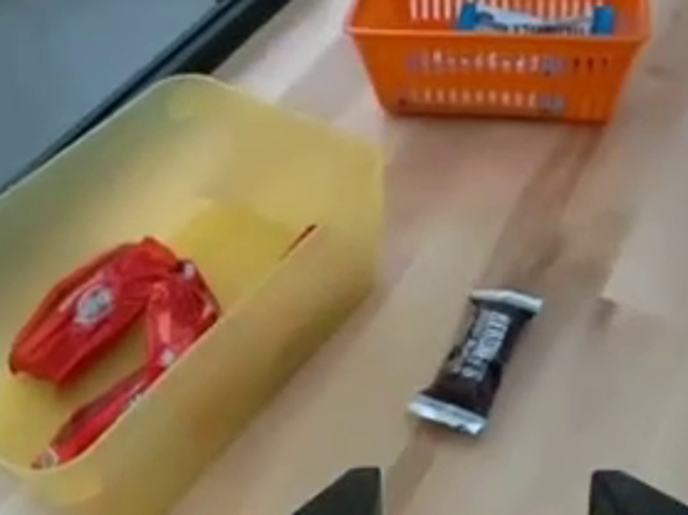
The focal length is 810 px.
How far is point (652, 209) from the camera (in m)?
0.39
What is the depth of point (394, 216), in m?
0.40
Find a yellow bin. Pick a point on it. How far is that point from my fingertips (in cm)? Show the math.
Where the fingertips would meet: at (489, 504), depth ≈ 11.0 cm
Yellow bin: at (206, 172), depth ≈ 39.8 cm
Ahead = object depth − fingertip depth = 39.8 − 11.0 = 28.8 cm
Right of the fingertips ≈ -11.4 cm
Down from the fingertips ≈ -11.4 cm
Distance = √(ahead² + right² + down²) = √(28.8² + (-11.4)² + (-11.4)²) = 33.0 cm
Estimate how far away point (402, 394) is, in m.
0.33
